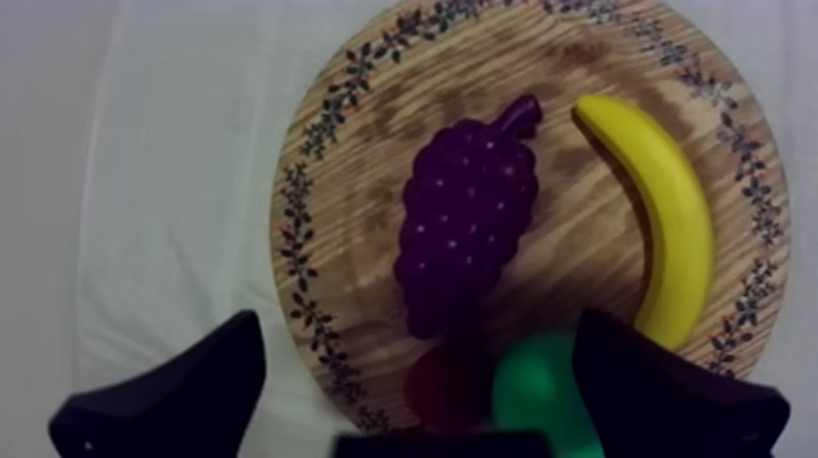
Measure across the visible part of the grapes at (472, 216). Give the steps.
Real size ≈ 6.5 cm
Edge pixels: (404, 208), (529, 223)
Size in the image = √((529 − 404)² + (223 − 208)²) = 126 px
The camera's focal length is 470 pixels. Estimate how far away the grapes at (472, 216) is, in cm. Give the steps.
Distance = focal length × real size / size in the image = 470 × 6.5 / 126 = 24.2 cm
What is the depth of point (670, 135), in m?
0.237
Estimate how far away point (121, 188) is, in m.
0.368
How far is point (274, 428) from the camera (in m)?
0.325
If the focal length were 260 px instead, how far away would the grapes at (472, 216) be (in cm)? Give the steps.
Distance = focal length × real size / size in the image = 260 × 6.5 / 126 = 13.4 cm
